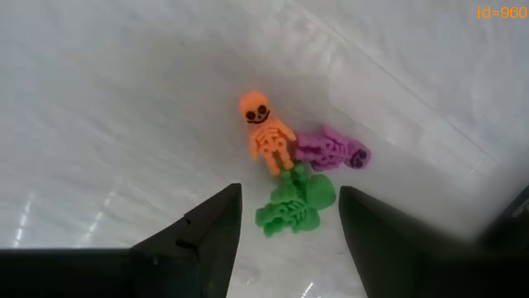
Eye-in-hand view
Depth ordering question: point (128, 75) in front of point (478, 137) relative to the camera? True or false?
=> True
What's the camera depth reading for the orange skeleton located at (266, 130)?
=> 10.3 cm
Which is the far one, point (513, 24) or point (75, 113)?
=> Point (513, 24)
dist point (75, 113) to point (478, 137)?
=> 17.8 cm
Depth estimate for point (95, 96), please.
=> 9.3 cm
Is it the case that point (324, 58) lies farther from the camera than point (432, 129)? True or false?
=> False
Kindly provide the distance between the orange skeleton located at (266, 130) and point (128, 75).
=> 5.3 cm
